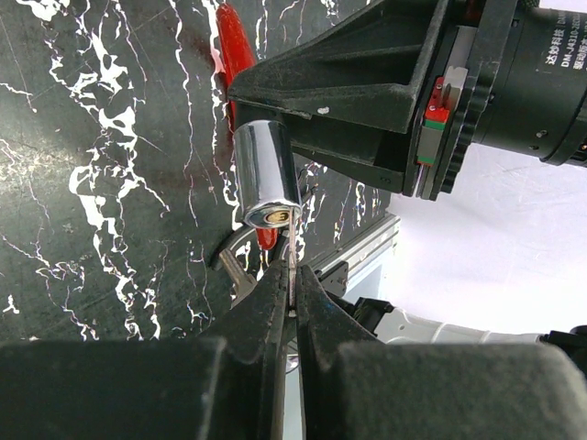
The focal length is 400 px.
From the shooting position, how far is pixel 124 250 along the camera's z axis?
32.9 centimetres

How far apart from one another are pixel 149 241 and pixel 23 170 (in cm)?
11.6

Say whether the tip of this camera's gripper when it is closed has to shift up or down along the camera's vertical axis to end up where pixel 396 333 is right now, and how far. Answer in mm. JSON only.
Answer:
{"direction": "down", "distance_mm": 117}

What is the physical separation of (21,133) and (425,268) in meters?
0.712

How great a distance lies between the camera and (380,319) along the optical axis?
1.644 ft

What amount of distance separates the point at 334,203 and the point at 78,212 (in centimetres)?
36.5

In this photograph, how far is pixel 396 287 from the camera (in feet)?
2.806

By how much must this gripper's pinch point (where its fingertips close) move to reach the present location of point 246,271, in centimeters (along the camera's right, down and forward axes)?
(-5.5, 4.2, 31.9)

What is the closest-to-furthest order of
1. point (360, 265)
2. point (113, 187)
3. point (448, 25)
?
point (448, 25) → point (113, 187) → point (360, 265)

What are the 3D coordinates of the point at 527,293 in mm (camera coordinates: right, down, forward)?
(402, 127, 669)

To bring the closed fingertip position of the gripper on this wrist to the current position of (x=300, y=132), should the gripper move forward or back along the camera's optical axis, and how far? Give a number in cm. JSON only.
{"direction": "forward", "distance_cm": 3.7}

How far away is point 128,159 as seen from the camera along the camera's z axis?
308mm

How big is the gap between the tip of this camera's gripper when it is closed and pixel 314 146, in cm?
6.5

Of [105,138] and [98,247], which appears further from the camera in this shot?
[98,247]

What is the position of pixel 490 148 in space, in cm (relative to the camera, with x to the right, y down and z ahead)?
(31.3, -11.3, 62.4)

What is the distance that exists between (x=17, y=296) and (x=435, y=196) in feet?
0.921

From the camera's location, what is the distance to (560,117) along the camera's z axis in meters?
0.146

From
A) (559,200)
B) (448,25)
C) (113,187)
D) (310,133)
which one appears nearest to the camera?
(448,25)

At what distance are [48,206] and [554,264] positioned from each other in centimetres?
68.8

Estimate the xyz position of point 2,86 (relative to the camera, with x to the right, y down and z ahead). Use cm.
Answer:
(-17.0, -7.8, 23.1)

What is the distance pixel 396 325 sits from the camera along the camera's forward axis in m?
0.481

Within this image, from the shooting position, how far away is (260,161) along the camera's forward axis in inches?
6.21

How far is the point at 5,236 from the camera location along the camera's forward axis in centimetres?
25.6

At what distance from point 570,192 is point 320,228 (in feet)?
1.223

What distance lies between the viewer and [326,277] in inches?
24.45

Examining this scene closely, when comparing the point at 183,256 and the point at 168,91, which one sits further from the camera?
the point at 183,256

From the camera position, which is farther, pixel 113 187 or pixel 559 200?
pixel 559 200
